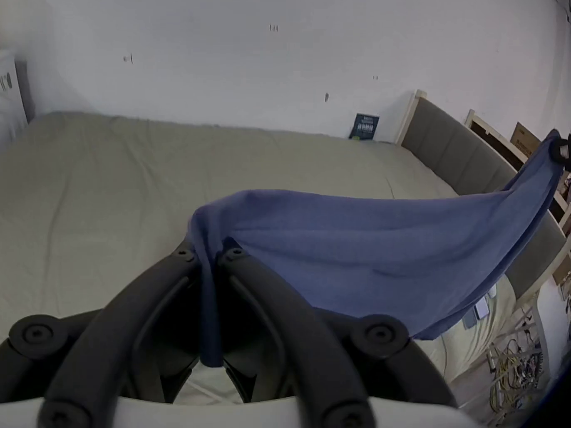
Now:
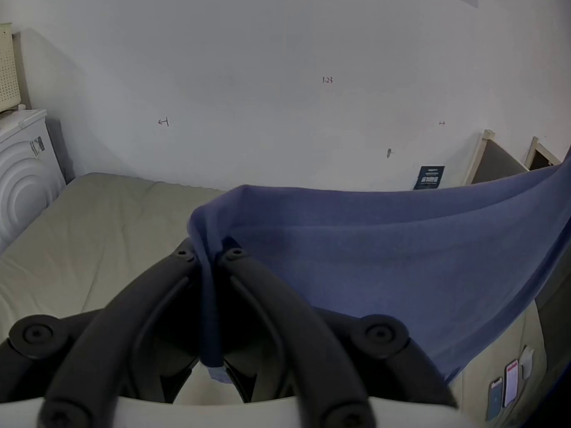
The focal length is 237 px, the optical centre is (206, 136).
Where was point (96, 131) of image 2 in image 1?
[62, 70]
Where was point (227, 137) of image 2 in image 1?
[184, 74]
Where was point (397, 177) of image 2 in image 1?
[334, 122]
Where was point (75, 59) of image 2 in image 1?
[50, 1]
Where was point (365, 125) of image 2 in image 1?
[304, 71]
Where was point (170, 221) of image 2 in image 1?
[132, 142]
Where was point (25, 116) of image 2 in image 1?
out of view
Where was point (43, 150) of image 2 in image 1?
[10, 87]
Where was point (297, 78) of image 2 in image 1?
[247, 25]
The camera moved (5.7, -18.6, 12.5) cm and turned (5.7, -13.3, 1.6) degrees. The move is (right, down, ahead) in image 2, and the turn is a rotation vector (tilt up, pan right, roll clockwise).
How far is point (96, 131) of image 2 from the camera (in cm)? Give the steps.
Match in image 1: (62, 70)
Lens distortion: too large to triangulate
Estimated depth ≈ 109.2 cm
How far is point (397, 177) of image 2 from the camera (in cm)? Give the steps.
Match in image 1: (334, 122)
Lens distortion: too large to triangulate
Estimated depth ≈ 84.9 cm
